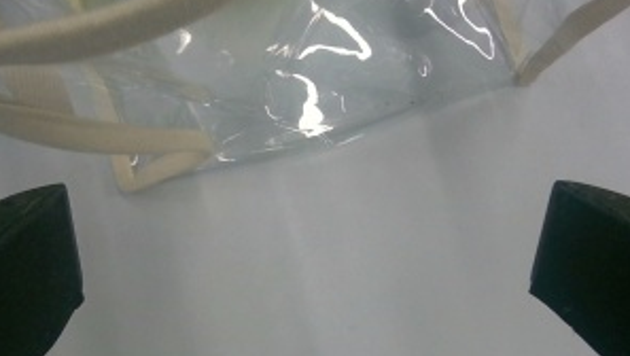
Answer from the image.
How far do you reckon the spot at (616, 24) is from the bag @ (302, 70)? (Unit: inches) about 7.8 in
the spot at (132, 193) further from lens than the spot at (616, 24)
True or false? false
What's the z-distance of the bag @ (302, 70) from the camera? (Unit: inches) about 11.0 in
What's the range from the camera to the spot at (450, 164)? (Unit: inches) about 10.9 in
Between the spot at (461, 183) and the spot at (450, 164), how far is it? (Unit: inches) about 0.5 in
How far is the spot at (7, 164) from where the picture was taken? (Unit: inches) about 9.7 in
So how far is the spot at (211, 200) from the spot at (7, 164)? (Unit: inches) about 4.6 in
